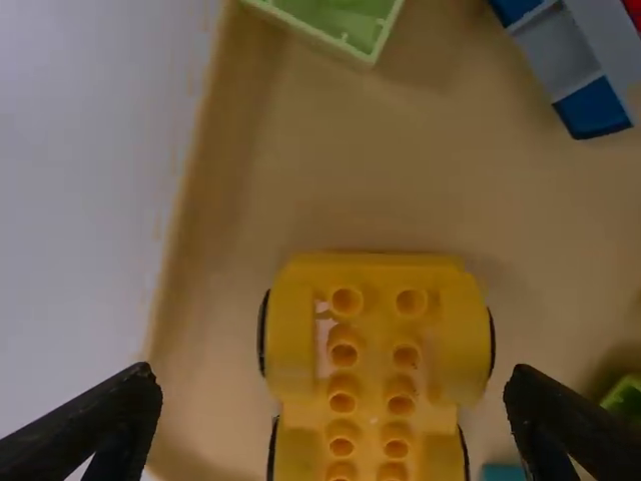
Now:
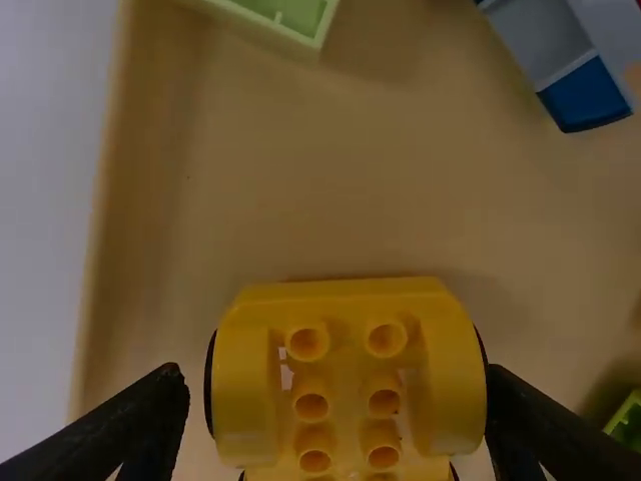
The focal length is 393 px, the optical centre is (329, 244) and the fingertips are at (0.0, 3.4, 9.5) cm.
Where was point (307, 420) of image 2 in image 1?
[340, 366]
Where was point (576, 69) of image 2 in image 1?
[585, 86]
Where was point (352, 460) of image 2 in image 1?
[373, 405]
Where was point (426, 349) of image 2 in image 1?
[443, 314]
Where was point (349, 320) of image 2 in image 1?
[380, 284]
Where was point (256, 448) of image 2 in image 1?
[296, 388]
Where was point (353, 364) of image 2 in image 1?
[381, 321]
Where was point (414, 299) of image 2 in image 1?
[435, 271]
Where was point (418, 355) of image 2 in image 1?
[436, 319]
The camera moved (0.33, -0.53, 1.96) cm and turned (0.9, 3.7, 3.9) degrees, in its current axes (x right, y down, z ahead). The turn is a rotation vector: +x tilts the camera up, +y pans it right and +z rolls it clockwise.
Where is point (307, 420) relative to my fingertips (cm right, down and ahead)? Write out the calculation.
Match in image 1: (340, 366)
Lens distortion: small
Without the rotation = (340, 366) rotated by (-0.9, -3.7, -3.9) degrees = (323, 373)
Disparity in y = 373 - 420 = -47 px
Pixels from centre = 373 - 244 = 129 px
Depth = (focal length · move down - pixels from centre · move ahead) / disparity = (393 · (-0.53) - 129 · 1.96) / (-47) = (-208.29 - 252.84) / (-47) = -461.13 / (-47) = 9.8 cm
Right of the camera = (x - centre x) · depth / focal length = (307 - 329) · 9.8 / 393 = -0.5 cm
Down from the camera = (y - centre y) · depth / focal length = (420 - 244) · 9.8 / 393 = 4.4 cm
Offset = (right, down, depth) - fingertips = (-0.5, 4.4, 9.8) - (0.0, 3.4, 9.5) = (-0.5, 1.0, 0.3) cm
Between the fingers? maybe
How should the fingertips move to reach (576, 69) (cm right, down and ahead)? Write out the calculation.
Match in image 1: (585, 86)
Lens distortion: small
Without the rotation = (585, 86) rotated by (-0.9, -3.7, -3.9) degrees = (538, 83)
Disparity in x = 538 - 576 = -38 px
Pixels from centre = 538 - 329 = 209 px
Depth = (focal length · move right - pixels from centre · move ahead) / disparity = (393 · 0.33 - 209 · 1.96) / (-38) = (129.69 - 409.64) / (-38) = -279.95 / (-38) = 7.4 cm
Right of the camera = (x - centre x) · depth / focal length = (576 - 329) · 7.4 / 393 = 4.7 cm
Down from the camera = (y - centre y) · depth / focal length = (69 - 244) · 7.4 / 393 = -3.3 cm
Offset = (right, down, depth) - fingertips = (4.7, -3.3, 7.4) - (0.0, 3.4, 9.5) = (4.7, -6.7, -2.1) cm
Between the fingers? no
